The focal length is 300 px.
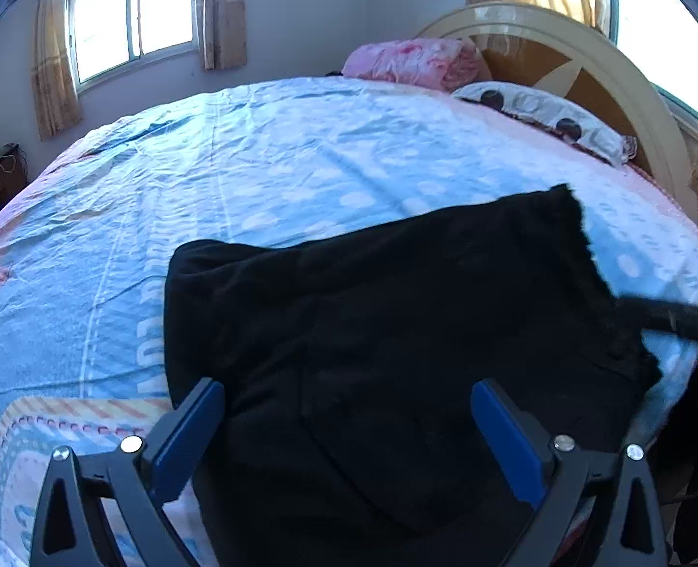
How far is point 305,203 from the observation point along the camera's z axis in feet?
0.862

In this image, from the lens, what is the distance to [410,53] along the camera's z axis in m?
0.944

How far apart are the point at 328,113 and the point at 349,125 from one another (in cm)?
10.7

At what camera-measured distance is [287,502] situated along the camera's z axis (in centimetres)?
7.7

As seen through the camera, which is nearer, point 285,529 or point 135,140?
point 285,529

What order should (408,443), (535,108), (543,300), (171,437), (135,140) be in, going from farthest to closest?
(535,108), (135,140), (543,300), (408,443), (171,437)

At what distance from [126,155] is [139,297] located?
1.448ft

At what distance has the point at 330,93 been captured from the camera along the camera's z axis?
720 millimetres

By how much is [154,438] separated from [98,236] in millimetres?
297

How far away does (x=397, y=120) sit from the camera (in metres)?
0.484

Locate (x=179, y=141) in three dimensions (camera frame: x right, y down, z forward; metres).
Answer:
(-0.305, -0.260, 0.429)

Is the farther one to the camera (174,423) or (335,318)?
(335,318)

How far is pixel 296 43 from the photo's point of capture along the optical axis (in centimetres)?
162.3

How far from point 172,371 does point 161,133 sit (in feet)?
2.024

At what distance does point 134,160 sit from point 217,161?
0.669ft

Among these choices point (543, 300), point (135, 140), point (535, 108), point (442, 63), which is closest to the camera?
point (543, 300)

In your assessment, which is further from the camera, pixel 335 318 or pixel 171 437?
pixel 335 318

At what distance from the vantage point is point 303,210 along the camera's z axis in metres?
0.254

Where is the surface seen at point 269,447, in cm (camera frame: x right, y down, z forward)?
(-2.7, 5.5, 8.7)

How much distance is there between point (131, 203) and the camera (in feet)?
0.909

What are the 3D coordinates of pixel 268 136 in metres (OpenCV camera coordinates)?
(-0.124, -0.229, 0.408)

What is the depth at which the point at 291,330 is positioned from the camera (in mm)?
117

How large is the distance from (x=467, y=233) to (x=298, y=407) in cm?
12.0
